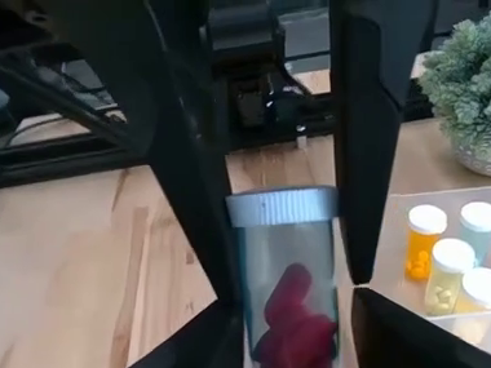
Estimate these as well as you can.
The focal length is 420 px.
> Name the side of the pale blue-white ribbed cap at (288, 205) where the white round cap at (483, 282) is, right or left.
right
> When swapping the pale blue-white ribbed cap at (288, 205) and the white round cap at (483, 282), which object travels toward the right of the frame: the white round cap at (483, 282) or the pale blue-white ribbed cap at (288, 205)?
the pale blue-white ribbed cap
